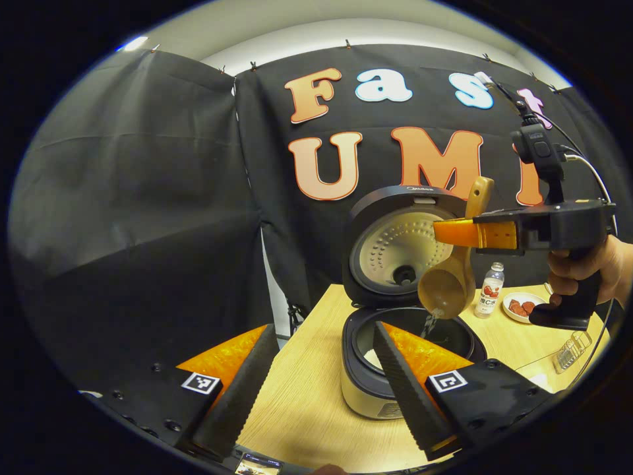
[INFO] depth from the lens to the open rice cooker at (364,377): 21.7 cm.
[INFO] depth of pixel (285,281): 113.9 cm.
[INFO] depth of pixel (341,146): 77.5 cm.
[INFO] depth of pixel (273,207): 102.2 cm.
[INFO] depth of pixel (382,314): 36.8 cm.
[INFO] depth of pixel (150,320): 44.5 cm.
